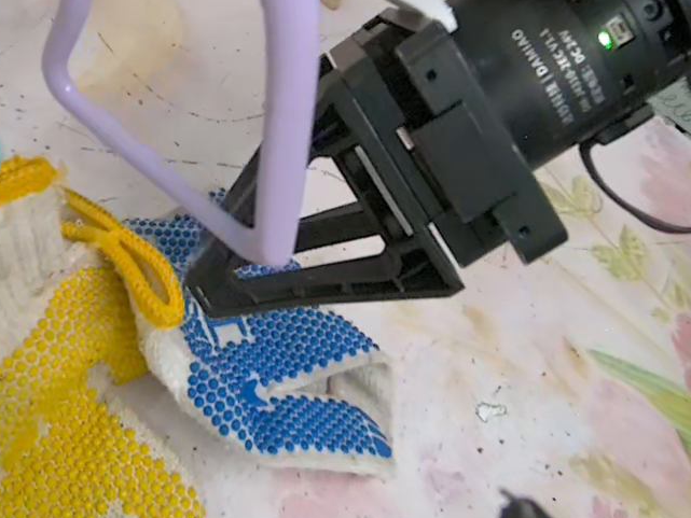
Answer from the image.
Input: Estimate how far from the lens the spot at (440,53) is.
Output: About 188mm
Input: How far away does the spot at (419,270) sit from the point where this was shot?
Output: About 218mm
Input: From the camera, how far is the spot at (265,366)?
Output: About 298mm
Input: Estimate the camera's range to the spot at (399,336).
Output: About 375mm
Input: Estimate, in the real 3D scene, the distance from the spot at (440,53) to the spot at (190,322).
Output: About 146mm
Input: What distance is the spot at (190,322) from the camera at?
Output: About 282mm
